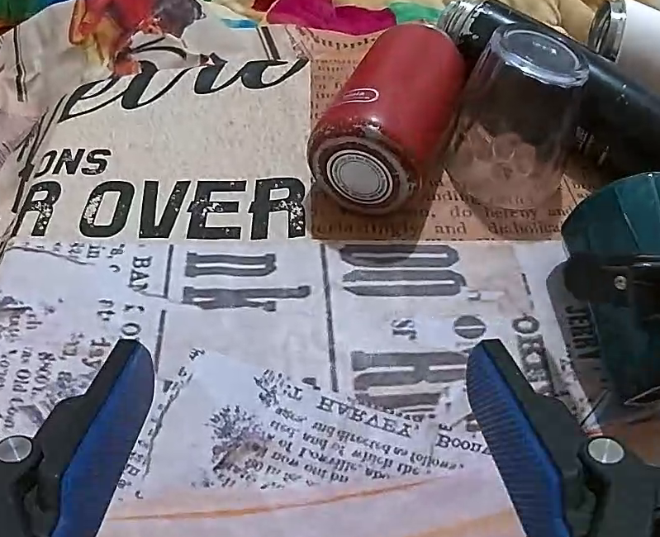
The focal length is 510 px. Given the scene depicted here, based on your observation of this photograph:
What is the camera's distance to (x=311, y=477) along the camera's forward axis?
18.2 centimetres

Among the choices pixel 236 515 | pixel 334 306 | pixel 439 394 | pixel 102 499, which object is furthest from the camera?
pixel 334 306

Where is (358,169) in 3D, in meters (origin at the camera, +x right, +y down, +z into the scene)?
(0.013, -0.045, 0.228)

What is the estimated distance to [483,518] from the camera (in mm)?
174

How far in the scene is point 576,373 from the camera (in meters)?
0.211

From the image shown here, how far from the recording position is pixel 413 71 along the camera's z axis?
0.240 m

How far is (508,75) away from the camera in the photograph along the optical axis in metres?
0.220

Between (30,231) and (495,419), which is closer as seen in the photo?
(495,419)

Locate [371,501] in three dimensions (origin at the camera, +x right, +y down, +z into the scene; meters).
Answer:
(0.016, 0.088, 0.177)

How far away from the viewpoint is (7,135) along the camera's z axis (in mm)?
438

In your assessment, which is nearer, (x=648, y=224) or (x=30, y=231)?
(x=648, y=224)

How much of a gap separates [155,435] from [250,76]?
243 mm

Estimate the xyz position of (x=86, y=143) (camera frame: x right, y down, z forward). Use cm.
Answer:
(-15.3, -7.6, 28.6)

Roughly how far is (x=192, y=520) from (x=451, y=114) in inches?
8.88

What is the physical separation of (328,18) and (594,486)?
591mm

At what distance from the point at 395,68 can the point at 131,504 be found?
23.0 cm

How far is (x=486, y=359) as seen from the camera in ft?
0.336

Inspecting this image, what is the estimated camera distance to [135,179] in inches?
10.56

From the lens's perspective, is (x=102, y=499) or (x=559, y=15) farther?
(x=559, y=15)

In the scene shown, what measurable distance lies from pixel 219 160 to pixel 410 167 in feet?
0.383

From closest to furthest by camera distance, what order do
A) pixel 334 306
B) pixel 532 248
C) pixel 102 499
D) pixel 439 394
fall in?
pixel 102 499
pixel 439 394
pixel 334 306
pixel 532 248

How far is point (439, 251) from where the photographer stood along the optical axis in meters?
0.249

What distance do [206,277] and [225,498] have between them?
4.06 inches
